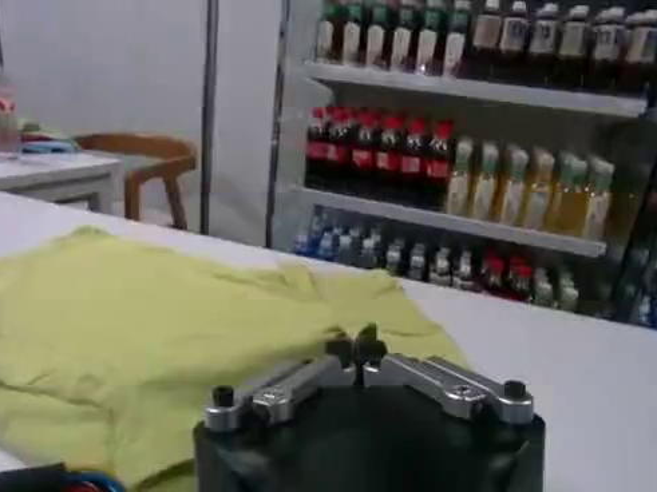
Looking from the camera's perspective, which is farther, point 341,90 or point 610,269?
point 341,90

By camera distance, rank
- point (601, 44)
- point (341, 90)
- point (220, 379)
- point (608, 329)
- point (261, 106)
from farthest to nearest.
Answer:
point (261, 106), point (341, 90), point (601, 44), point (608, 329), point (220, 379)

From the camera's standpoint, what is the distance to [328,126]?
1.317 metres

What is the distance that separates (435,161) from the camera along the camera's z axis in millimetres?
1232

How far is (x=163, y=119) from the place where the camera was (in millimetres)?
2122

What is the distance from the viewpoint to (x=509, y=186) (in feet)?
3.878

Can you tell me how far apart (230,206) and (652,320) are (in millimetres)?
1697

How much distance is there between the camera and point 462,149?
3.969 ft

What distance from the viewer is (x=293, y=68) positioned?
1225mm

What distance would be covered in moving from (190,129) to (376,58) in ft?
3.776

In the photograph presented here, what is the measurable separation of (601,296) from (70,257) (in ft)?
3.877

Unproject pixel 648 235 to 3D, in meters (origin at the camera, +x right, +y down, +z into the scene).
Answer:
(0.765, -0.025, 1.025)

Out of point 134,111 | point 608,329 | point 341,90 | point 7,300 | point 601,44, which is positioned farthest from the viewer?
point 134,111

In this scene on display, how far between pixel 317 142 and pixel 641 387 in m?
1.086

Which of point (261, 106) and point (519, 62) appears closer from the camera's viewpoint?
point (519, 62)

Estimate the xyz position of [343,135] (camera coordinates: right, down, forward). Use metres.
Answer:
(0.044, -0.323, 1.304)

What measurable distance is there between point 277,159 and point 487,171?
58.3 cm

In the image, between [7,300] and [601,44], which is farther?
[601,44]

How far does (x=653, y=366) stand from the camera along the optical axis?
41.8cm

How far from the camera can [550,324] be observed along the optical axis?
1.598ft

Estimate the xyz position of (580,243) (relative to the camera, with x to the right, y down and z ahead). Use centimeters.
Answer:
(66.6, -0.6, 114.5)

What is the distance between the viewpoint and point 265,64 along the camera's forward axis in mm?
1888

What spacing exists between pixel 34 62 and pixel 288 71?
181.7 centimetres
